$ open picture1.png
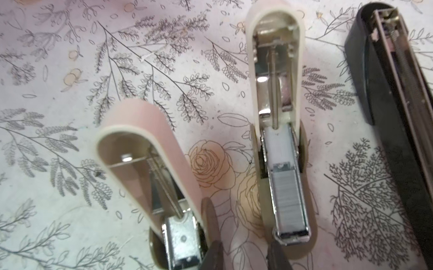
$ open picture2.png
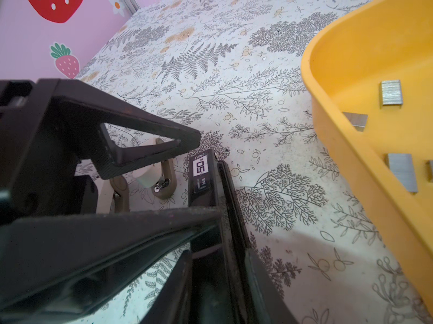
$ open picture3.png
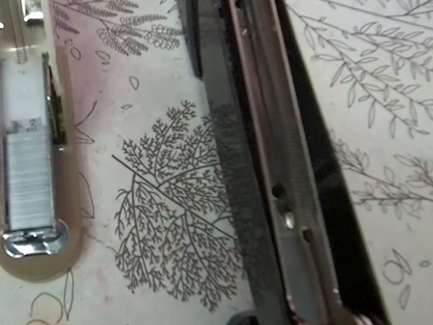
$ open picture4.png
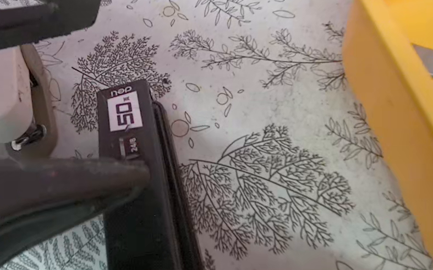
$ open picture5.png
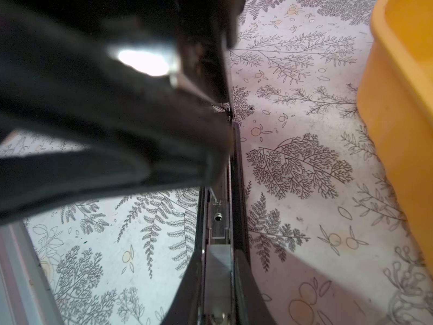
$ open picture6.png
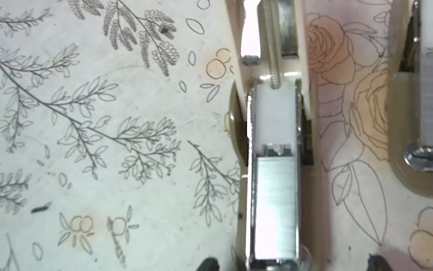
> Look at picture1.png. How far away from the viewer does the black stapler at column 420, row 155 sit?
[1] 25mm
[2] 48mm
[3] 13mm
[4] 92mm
4
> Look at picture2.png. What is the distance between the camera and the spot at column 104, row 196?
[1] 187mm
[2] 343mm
1
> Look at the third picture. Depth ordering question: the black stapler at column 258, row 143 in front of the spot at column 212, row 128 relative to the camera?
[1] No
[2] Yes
2
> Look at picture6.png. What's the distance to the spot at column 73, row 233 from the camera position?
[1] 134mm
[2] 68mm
1
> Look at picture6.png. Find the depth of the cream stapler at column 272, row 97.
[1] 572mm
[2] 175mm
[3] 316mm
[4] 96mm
4
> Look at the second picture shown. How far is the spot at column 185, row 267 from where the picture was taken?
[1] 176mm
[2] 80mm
2
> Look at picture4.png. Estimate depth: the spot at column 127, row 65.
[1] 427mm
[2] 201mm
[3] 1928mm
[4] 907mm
2
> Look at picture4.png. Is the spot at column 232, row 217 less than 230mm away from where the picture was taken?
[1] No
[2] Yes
2
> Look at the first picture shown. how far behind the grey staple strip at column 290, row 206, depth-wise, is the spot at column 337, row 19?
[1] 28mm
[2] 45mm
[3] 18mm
2
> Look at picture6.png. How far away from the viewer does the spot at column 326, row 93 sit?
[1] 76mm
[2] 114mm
2
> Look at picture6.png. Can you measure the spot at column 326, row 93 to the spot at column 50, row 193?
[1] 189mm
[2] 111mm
2
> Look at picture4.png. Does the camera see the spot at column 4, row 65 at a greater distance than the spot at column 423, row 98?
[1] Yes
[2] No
1
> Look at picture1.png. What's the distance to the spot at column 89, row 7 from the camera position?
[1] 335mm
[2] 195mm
2
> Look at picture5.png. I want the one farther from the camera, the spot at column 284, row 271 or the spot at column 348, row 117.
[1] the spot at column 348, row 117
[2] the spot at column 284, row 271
1
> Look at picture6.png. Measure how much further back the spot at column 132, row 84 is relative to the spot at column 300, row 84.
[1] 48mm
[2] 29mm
1
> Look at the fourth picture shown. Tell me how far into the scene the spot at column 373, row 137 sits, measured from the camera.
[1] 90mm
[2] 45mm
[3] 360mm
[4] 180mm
4
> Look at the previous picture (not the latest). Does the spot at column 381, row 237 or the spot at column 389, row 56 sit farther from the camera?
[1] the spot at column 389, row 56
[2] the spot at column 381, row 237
2
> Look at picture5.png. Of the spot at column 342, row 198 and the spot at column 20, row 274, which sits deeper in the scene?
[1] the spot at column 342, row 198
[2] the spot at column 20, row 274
2
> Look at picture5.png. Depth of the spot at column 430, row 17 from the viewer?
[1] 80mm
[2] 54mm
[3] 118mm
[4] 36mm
3
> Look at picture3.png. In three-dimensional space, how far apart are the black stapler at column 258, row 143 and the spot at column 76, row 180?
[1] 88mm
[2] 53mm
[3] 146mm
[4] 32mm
2
